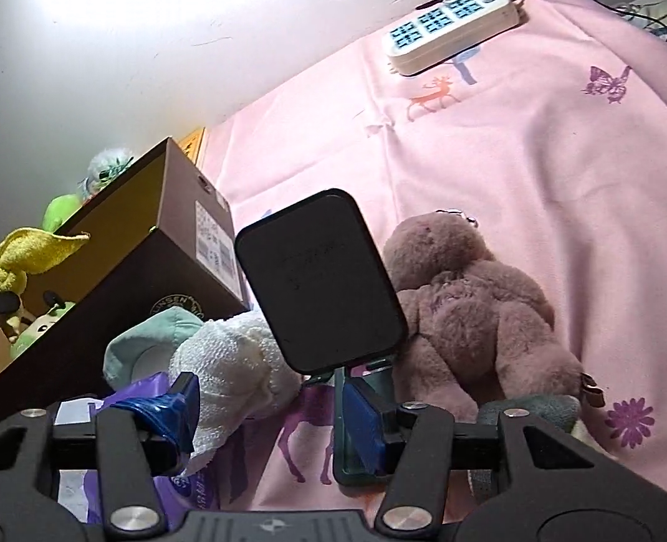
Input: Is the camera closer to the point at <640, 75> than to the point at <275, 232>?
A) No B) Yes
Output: A
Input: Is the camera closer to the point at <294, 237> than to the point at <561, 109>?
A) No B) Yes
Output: B
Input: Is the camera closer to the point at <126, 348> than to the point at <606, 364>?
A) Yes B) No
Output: B
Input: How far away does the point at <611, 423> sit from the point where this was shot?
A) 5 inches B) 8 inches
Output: B
